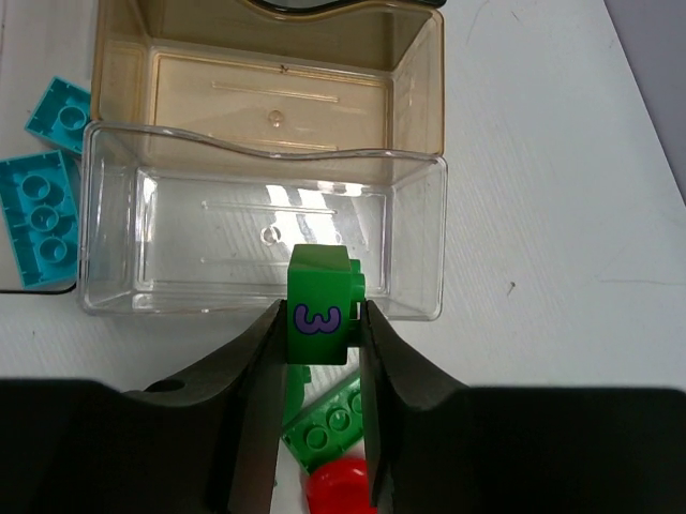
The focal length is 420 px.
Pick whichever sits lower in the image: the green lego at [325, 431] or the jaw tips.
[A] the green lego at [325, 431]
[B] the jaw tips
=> [A] the green lego at [325, 431]
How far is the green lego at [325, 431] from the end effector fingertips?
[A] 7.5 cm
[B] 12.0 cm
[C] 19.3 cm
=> [B] 12.0 cm
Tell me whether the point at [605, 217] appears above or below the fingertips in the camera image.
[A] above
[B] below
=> [A] above
